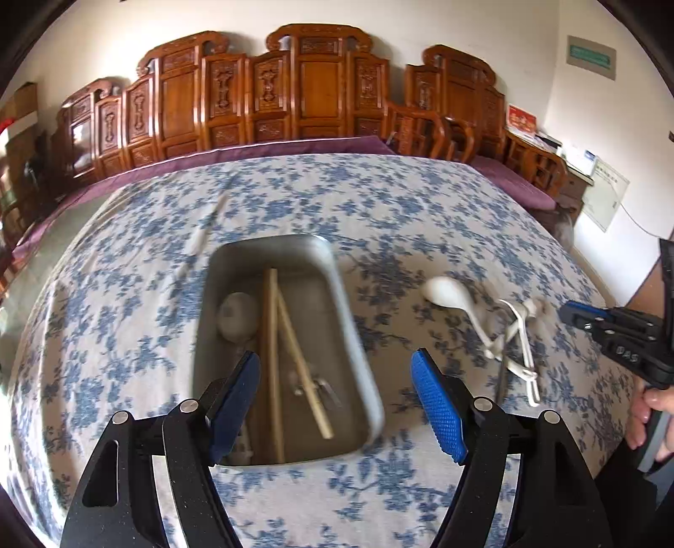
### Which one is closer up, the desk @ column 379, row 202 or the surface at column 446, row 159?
the desk @ column 379, row 202

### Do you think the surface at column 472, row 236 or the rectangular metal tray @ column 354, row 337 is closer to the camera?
the rectangular metal tray @ column 354, row 337

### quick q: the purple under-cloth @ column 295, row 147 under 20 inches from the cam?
no

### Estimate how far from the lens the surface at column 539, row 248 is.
around 15 inches

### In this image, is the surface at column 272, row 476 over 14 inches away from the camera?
no

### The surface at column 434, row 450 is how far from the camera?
around 7 inches

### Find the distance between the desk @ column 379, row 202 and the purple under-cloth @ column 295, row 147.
around 30 inches

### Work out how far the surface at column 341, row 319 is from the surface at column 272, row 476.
around 6 inches

